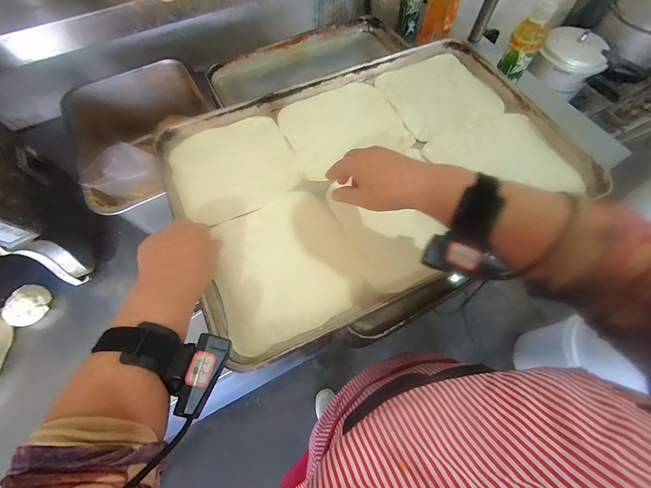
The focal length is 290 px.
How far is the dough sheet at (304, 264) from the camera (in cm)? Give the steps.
Edge pixels: (220, 298), (346, 240)
Real span ≈ 18.7 cm
Apparent span = sqrt((346 - 220)^2 + (298 - 240)^2) = 139 px
Depth = focal length * real span / apparent span = 290 * 18.7 / 139 = 39.0 cm
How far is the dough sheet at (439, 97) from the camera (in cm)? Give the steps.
Edge pixels: (374, 81), (504, 111)
Real span ≈ 24.3 cm
Apparent span = sqrt((504 - 374)^2 + (111 - 81)^2) = 133 px
Depth = focal length * real span / apparent span = 290 * 24.3 / 133 = 53.0 cm
